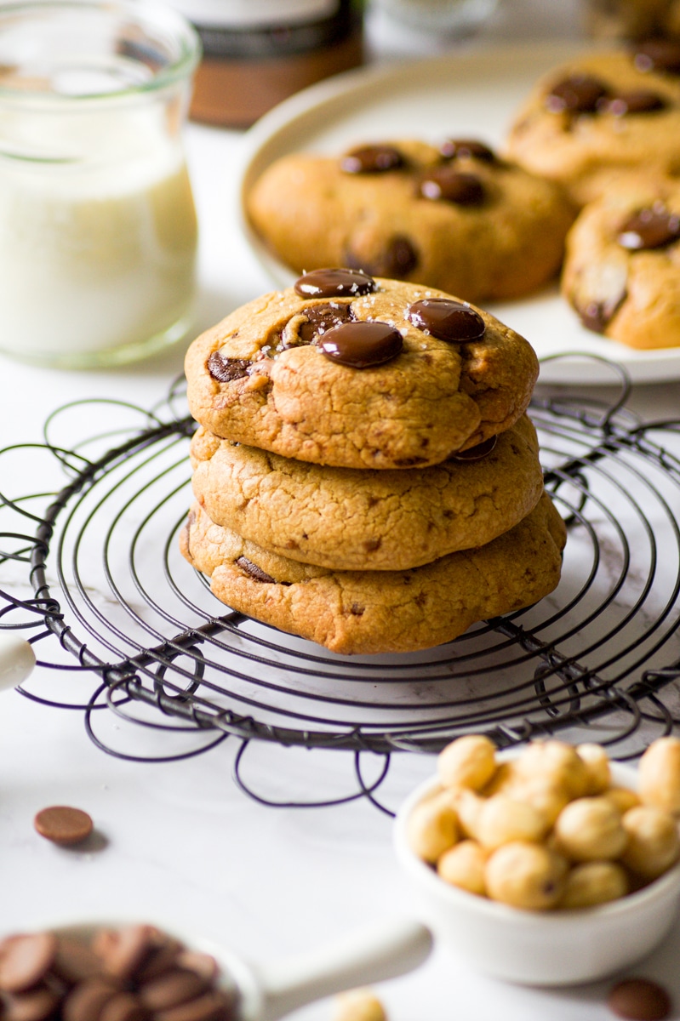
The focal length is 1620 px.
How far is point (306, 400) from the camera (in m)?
0.342
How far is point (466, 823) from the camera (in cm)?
29.3
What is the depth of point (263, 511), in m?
0.351
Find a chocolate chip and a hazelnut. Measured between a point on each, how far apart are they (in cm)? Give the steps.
Chocolate chip: at (362, 344), depth: about 34.3 cm
Hazelnut: at (526, 875), depth: about 28.0 cm
Difference in the image plane: about 10.2 cm
Depth difference = 34.3 - 28.0 = 6.3 cm
Straight-line distance = sqrt(difference in the image plane^2 + depth difference^2) = sqrt(10.2^2 + 6.3^2) = 12.0 cm
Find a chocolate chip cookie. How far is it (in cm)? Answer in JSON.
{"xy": [380, 593], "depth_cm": 35.3}
